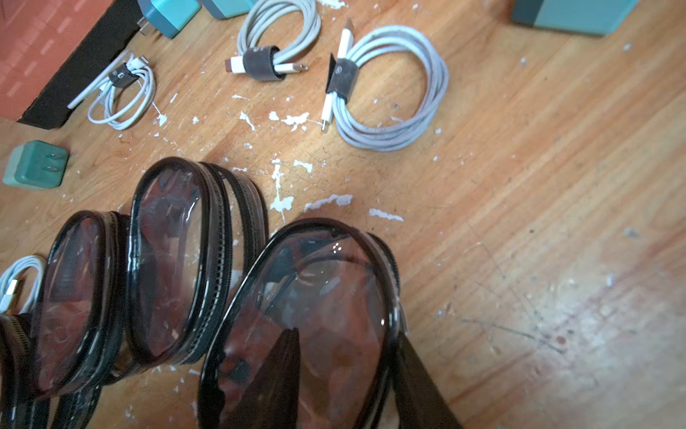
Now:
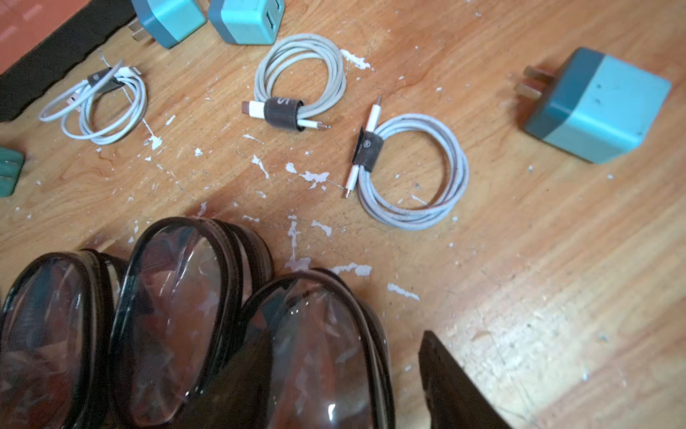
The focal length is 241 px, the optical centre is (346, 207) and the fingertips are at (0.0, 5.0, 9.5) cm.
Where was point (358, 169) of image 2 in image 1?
[332, 96]
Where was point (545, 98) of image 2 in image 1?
out of view
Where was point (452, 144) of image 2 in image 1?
[426, 50]
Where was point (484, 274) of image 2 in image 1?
[474, 183]
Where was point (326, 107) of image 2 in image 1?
[300, 48]
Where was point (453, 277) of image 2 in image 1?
[439, 191]
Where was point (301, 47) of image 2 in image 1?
[279, 3]
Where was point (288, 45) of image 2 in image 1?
[267, 4]
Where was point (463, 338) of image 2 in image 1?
[454, 255]
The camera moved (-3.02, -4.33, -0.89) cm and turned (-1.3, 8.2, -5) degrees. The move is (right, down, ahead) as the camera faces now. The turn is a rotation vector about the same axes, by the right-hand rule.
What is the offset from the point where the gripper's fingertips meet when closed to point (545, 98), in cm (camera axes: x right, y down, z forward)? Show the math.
In image 1: out of view, so can't triangulate
Depth ≈ 13.1 cm
Right of the camera ≈ 10.8 cm
Down from the camera ≈ -5.6 cm
Offset = (right, down, depth) - fingertips = (10.8, -5.6, 13.1) - (0.0, 5.0, 9.5) = (10.8, -10.6, 3.6) cm
Is that point where the fingertips would close? no
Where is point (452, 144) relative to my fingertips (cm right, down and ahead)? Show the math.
In image 1: (426, 50)
Lens distortion: small
With the camera's turn undone = (426, 50) rotated by (1.3, -8.2, 5) degrees = (403, 55)
Disparity in y = 55 - 144 = -89 px
Pixels from centre = 55 - 207 = -152 px
Depth = (focal length * move down - pixels from centre * move ahead) / disparity = (241 * (-4.33) - (-152) * (-0.89)) / (-89) = (-1043.53 - 135.28) / (-89) = -1178.81 / (-89) = 13.2 cm
Right of the camera ≈ 5.9 cm
Down from the camera ≈ -3.2 cm
Offset = (right, down, depth) - fingertips = (5.9, -3.2, 13.2) - (0.0, 5.0, 9.5) = (5.9, -8.2, 3.7) cm
Is that point where the fingertips would close? no
